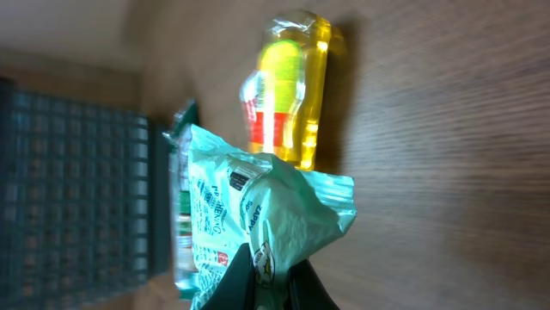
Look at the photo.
which farther pixel x=170, y=66 or pixel x=352, y=175: Pixel x=170, y=66
deeper of pixel x=35, y=267 and pixel x=287, y=91: Pixel x=35, y=267
pixel x=316, y=254/pixel x=380, y=294 farther from lens: Pixel x=316, y=254
measured depth of pixel x=217, y=199: 4.0 in
distance from pixel x=352, y=175 to pixel x=287, y=91: 3.0 in
pixel x=217, y=199 ↔ pixel x=380, y=294 distance: 5.6 in
Euclidean pixel x=35, y=267–pixel x=316, y=254: 17.5 in
